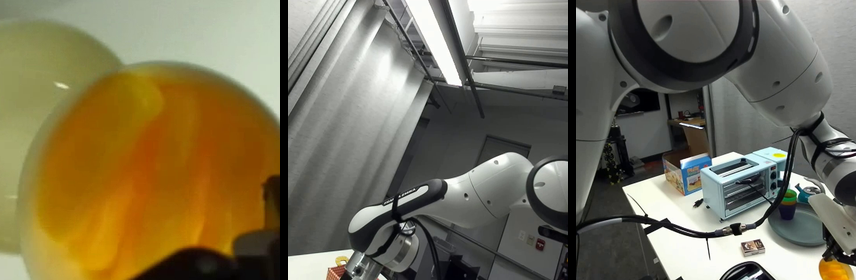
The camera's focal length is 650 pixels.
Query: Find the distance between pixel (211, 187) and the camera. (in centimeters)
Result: 16.7 cm
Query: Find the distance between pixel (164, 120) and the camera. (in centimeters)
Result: 17.0 cm
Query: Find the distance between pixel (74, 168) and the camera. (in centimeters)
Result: 17.2 cm
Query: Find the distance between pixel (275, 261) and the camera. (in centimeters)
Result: 12.1 cm
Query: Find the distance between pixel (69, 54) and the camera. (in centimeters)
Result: 24.5 cm
